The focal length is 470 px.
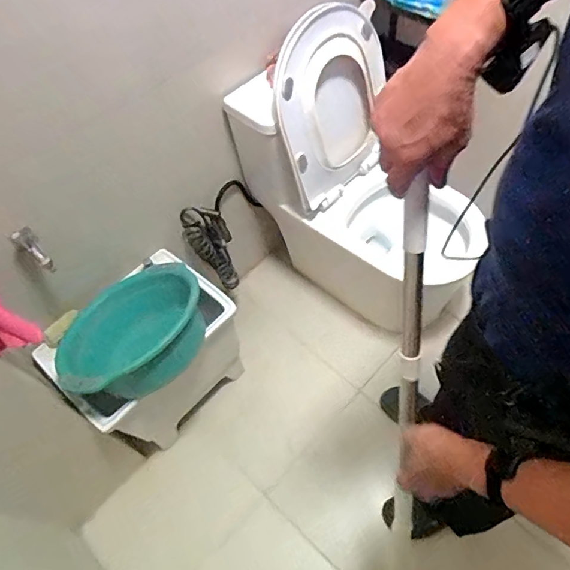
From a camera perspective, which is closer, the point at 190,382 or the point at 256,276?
the point at 190,382

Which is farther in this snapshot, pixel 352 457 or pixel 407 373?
pixel 352 457

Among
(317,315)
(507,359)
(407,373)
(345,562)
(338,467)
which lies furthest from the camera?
(317,315)

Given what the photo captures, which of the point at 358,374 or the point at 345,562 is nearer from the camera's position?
the point at 345,562

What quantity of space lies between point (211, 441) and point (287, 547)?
36.3cm

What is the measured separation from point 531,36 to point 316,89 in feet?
2.312

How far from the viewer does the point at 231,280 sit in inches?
59.34

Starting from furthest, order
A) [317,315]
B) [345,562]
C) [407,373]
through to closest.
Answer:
[317,315] > [345,562] > [407,373]

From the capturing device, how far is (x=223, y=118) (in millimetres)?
1186

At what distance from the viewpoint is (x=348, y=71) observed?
1.101 meters

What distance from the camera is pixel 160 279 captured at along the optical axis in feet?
3.806

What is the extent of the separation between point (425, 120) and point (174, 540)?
1.287 m

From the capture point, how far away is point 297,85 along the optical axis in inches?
40.58

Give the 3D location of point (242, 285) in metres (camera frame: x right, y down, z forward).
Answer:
(-0.135, 0.002, 1.529)

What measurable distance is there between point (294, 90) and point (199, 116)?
0.250 m

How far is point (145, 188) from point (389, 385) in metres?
0.878

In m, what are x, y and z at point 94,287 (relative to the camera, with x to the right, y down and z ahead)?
(-0.466, 0.007, 1.196)

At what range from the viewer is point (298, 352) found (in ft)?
4.841

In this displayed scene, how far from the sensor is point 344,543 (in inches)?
49.39

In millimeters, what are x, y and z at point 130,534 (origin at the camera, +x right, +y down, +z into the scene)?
(-407, 666, 1282)

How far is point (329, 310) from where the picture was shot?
1.507 metres

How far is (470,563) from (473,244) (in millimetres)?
820

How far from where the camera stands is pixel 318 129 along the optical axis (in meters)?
1.121
